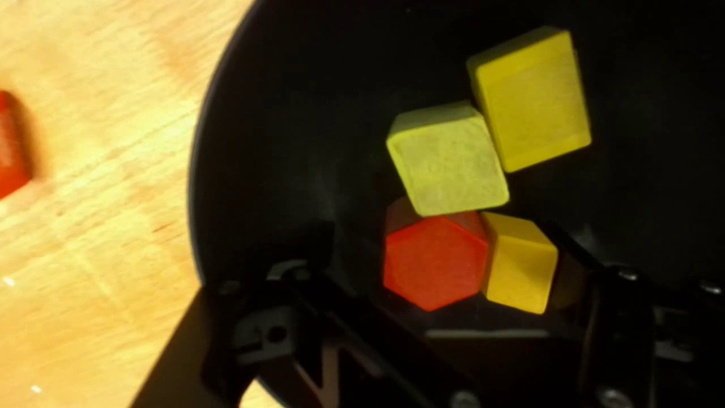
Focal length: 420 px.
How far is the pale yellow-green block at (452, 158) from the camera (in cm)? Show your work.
Real size ≈ 2.9 cm
Opposite edges: (400, 177), (493, 144)
Apparent size = √((493 - 400)² + (177 - 144)²) = 99 px
Depth = focal length · real size / apparent size = 420 · 2.9 / 99 = 12.3 cm
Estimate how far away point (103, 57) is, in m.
0.158
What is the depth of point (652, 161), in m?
0.147
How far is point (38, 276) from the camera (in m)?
0.203
